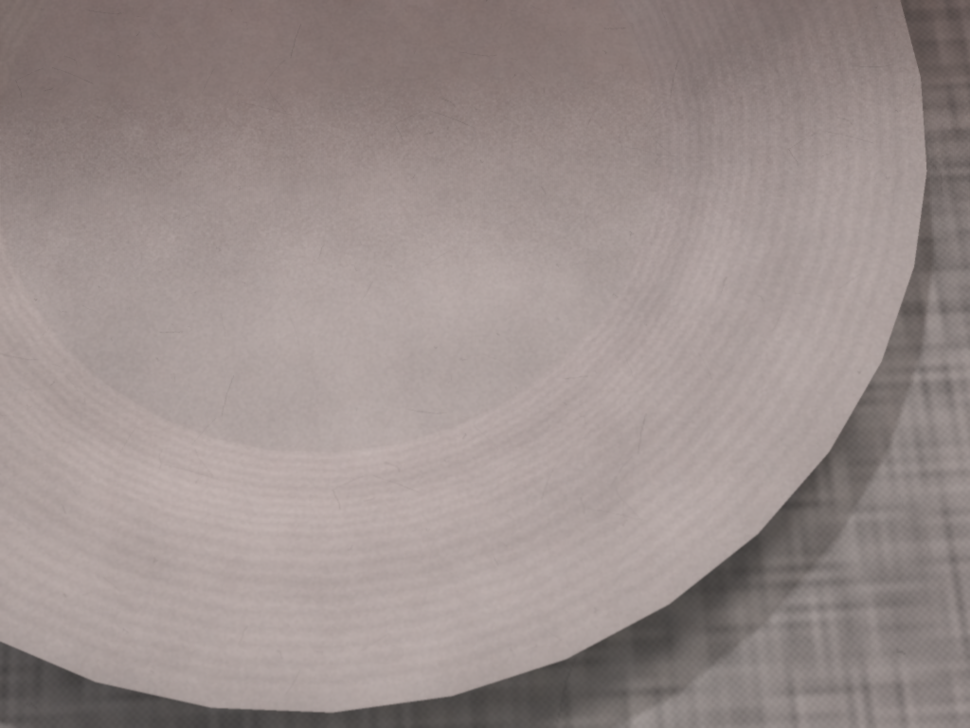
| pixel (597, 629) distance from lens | 25.9 centimeters |
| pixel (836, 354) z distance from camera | 27.7 centimeters |
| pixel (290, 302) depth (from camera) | 29.2 centimeters |
